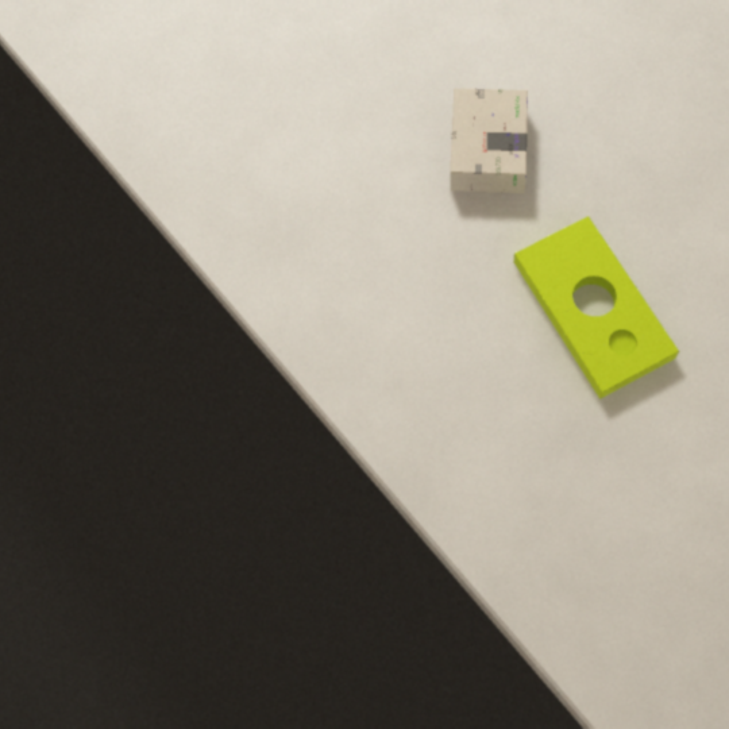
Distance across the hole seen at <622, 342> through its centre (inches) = 0.7
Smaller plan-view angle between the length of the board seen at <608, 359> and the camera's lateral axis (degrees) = 63
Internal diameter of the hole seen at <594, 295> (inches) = 1.0
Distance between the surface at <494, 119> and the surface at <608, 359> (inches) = 6.7
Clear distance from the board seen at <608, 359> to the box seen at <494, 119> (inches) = 1.5
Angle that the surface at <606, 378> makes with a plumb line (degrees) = 89
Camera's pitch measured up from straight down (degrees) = 21
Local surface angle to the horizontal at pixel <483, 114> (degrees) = 0
